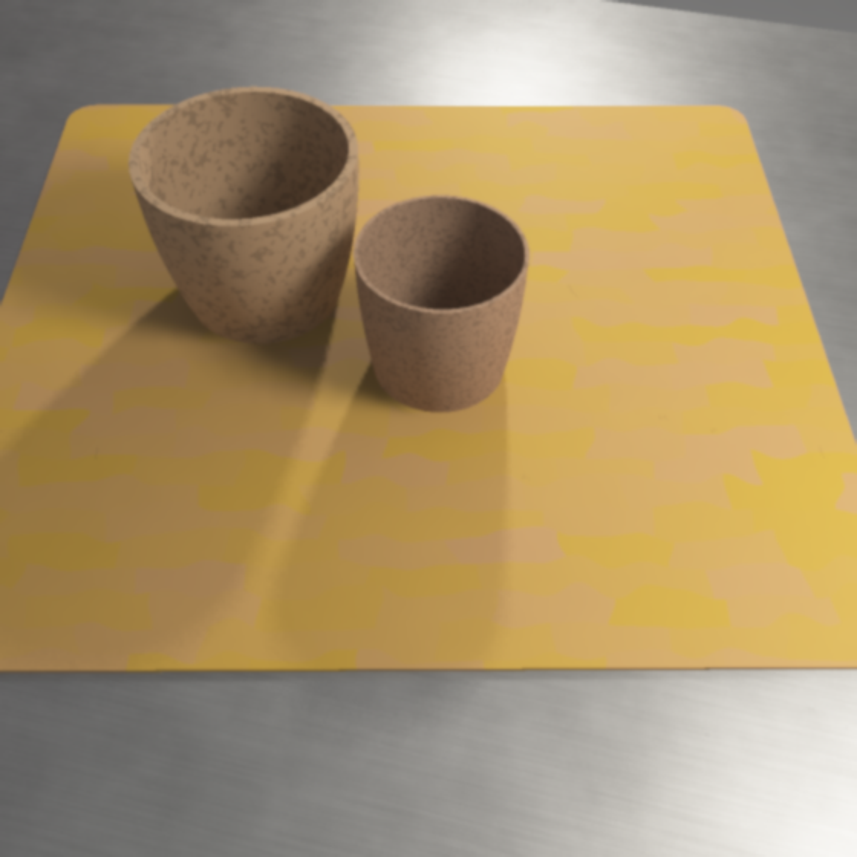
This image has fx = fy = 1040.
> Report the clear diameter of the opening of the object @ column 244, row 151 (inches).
4 in
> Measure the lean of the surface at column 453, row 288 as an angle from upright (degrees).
7°
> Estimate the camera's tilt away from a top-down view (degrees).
39°
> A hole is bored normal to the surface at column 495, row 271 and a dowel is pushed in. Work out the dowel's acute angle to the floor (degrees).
5°
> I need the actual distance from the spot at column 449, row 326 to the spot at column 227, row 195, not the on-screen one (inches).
7 in
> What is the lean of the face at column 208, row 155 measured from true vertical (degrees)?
6°
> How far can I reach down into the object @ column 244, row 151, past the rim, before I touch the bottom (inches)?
4 in
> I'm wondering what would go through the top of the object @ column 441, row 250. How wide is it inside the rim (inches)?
3 in
